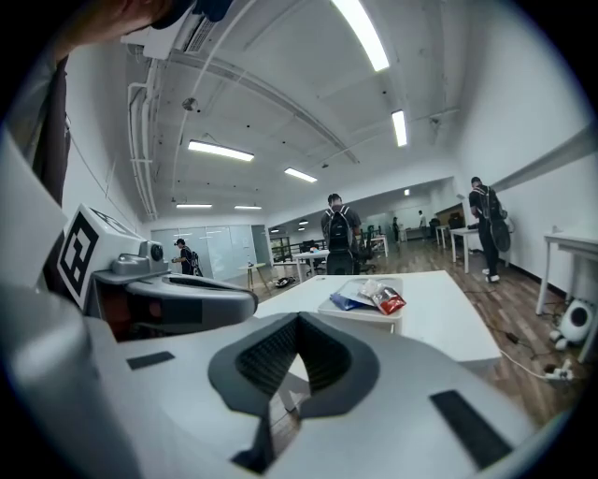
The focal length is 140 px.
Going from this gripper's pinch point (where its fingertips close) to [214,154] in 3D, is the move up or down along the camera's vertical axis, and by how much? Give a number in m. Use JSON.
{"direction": "up", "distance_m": 2.279}

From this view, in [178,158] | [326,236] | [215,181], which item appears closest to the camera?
[326,236]

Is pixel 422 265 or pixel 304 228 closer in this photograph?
pixel 422 265

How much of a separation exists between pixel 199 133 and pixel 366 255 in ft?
15.152

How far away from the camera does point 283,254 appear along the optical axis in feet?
19.432

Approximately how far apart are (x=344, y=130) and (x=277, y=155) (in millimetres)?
1889

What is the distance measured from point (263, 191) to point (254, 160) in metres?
2.271

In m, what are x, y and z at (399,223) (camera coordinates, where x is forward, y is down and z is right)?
(4.711, -0.726, 3.770)

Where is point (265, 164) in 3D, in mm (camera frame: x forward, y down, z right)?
(3901, -2360, -1037)

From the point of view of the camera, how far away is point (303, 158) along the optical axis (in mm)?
3900

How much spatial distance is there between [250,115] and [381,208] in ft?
16.671

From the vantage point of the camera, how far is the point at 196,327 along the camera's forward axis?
84 mm

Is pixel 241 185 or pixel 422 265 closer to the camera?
pixel 422 265

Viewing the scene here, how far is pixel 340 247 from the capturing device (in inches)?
65.87

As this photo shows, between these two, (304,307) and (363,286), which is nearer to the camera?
(363,286)

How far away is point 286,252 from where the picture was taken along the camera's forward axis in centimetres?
599.0

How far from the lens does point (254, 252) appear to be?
20.346 ft

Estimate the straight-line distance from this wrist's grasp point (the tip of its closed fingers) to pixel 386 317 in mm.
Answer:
240

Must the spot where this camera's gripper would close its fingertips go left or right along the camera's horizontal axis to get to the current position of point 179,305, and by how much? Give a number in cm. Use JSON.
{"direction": "left", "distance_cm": 8.0}

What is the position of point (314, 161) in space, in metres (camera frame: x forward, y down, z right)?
(4.085, -2.543, 0.449)

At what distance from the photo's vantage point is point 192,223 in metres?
4.576

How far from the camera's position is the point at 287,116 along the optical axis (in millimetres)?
2277

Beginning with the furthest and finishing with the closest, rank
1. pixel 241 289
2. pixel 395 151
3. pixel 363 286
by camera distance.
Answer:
pixel 395 151 > pixel 363 286 > pixel 241 289

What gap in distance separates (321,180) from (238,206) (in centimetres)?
350.4

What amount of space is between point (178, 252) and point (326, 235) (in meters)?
5.215

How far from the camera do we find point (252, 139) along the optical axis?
9.138ft

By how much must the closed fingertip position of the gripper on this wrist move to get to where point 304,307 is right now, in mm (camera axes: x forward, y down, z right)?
(435, 210, 23)
